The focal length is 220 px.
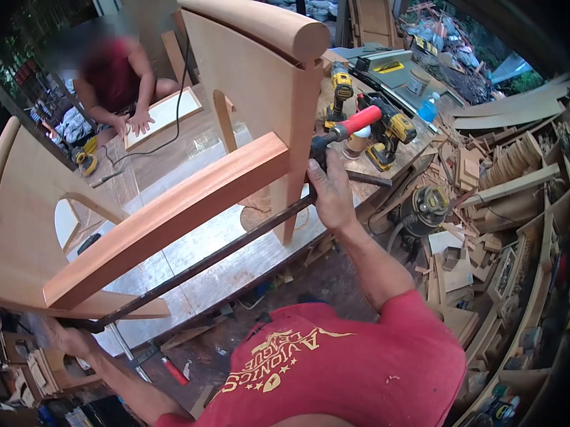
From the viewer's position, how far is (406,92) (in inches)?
36.81

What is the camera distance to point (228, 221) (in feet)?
2.137

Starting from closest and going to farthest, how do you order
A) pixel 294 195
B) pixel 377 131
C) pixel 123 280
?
pixel 294 195 < pixel 123 280 < pixel 377 131

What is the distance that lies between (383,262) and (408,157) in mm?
641

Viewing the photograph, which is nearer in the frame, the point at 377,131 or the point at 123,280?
the point at 123,280

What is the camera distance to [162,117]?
839 millimetres

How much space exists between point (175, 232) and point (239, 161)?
0.108 meters

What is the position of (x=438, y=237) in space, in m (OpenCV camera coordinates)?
(1.254, 0.193, 1.453)

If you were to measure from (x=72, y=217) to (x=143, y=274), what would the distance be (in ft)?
1.590

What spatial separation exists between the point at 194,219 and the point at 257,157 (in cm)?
9.8

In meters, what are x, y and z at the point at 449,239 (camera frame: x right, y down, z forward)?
(1.354, 0.217, 1.414)

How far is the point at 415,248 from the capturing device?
57.70 inches

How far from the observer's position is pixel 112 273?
0.664 ft

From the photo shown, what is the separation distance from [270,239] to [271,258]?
5.7 centimetres

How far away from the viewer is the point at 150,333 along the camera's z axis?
501mm

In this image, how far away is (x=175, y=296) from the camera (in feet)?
1.806

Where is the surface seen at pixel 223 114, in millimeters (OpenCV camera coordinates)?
(-143, -236, 471)

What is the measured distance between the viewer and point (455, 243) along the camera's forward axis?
1.366 metres

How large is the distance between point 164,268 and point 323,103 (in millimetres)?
916

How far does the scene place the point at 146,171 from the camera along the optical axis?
704 mm

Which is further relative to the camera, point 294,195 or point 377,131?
point 377,131

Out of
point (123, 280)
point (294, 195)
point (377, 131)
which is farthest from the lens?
point (377, 131)
